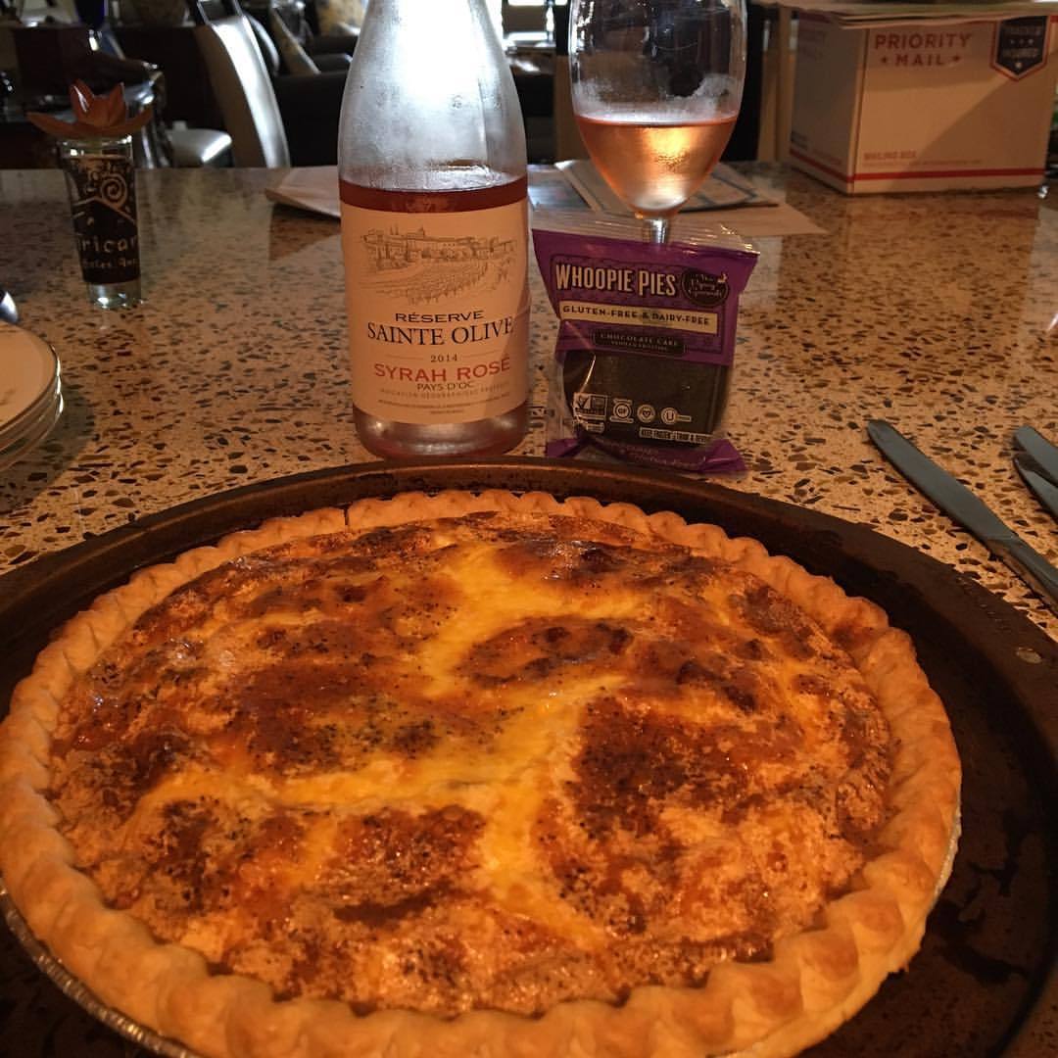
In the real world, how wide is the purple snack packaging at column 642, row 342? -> About 10.7cm.
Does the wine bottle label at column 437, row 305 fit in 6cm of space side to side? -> No.
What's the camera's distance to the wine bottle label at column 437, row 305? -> About 66.8cm.
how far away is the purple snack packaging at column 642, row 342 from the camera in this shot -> About 70.0cm.
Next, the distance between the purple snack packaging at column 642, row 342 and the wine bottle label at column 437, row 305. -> About 9.2cm.
